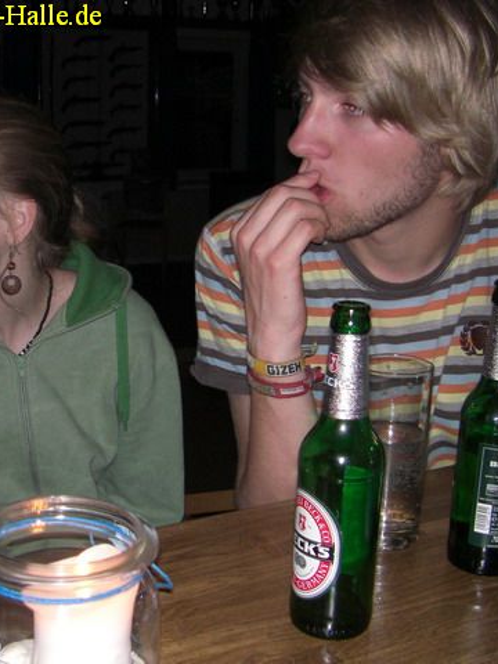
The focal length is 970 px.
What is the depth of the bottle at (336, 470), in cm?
69.2
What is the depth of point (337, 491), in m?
0.661
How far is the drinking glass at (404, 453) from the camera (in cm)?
84.7
